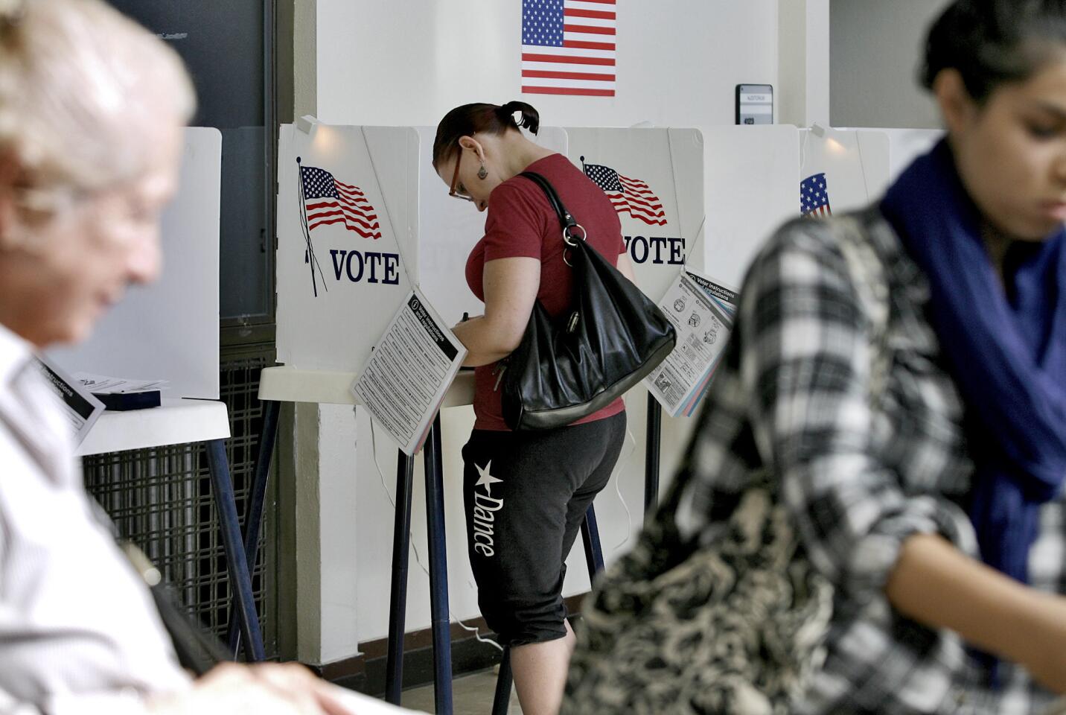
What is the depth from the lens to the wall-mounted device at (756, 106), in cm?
950.0
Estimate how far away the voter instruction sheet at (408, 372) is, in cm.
561.3
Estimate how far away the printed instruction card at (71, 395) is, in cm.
482.8
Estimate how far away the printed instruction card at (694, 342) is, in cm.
668.4
